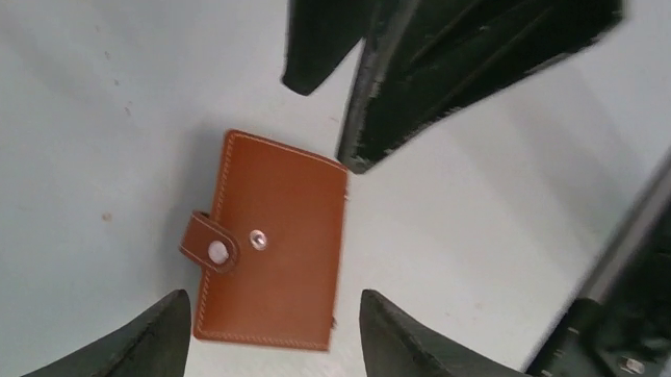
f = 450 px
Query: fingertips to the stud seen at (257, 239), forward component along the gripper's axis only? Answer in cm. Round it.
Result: 6 centimeters
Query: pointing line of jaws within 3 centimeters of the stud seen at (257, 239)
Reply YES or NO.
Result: NO
